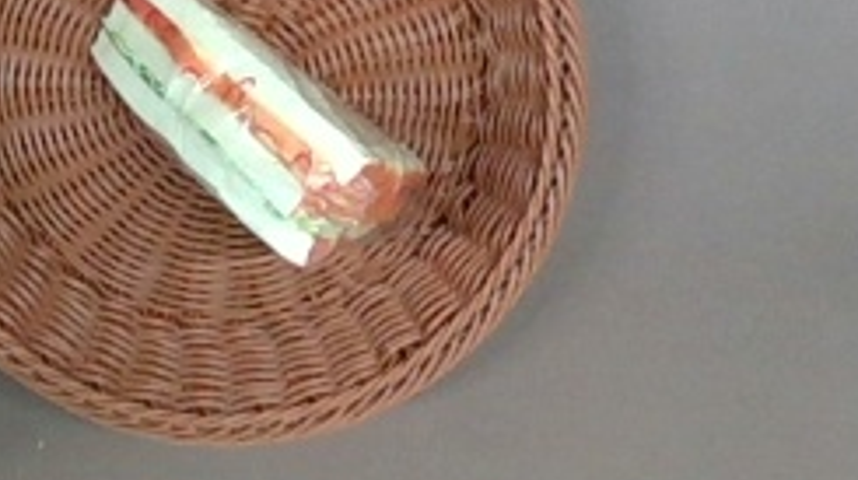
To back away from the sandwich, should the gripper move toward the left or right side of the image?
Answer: right
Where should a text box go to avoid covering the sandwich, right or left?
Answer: right
